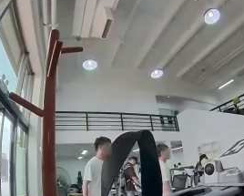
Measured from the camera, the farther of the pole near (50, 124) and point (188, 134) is point (188, 134).
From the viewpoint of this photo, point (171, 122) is 21 feet away.
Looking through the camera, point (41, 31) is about 11 feet away.
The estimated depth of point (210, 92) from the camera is 27 feet.
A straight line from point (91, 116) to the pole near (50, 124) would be 17 feet long.
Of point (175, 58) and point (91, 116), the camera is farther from point (175, 58).
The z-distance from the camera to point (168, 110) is 22 feet.
